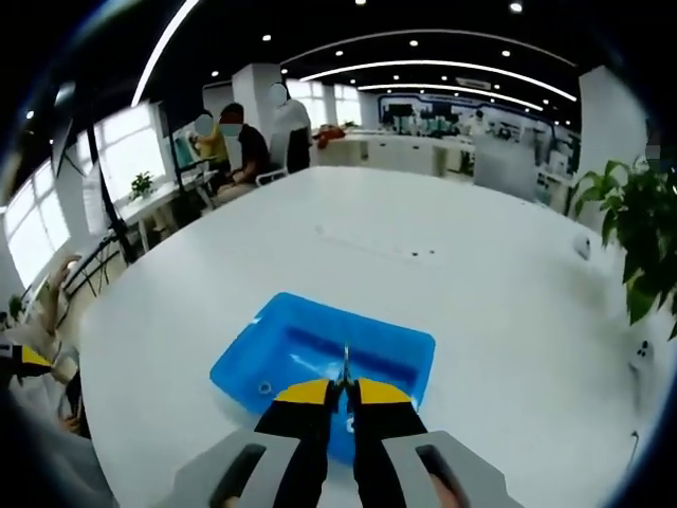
Q1. Guess how far the spot at pixel (x=227, y=411) is from the lens. Give it in inches. Digits only.
A1. 6.8

Q2. What's the depth to the spot at pixel (x=458, y=153), in inches? Digits only.
A2. 139.2

Q3. From the camera's viewpoint, is the spot at pixel (x=487, y=118) closer in than the spot at pixel (x=371, y=116)? Yes or no?
A3. yes

Q4. In the actual world, the spot at pixel (x=306, y=189) is how far from the spot at pixel (x=487, y=118), in inches? Digits only.
A4. 212.0

Q5. Is the spot at pixel (x=306, y=189) nearer the camera than the spot at pixel (x=292, y=358), or is it the reverse?
A5. spot at pixel (x=292, y=358)

Q6. How far does the spot at pixel (x=458, y=153) sit from the spot at pixel (x=371, y=116), in inches? Digits only.
A6. 111.7

Q7. What's the distance from my viewpoint to the spot at pixel (x=419, y=438), in inches? Digits only.
A7. 2.0

Q8. how far apart the spot at pixel (x=419, y=438) and the spot at pixel (x=227, y=411)
Give it in inches. Digits only.
A8. 8.1

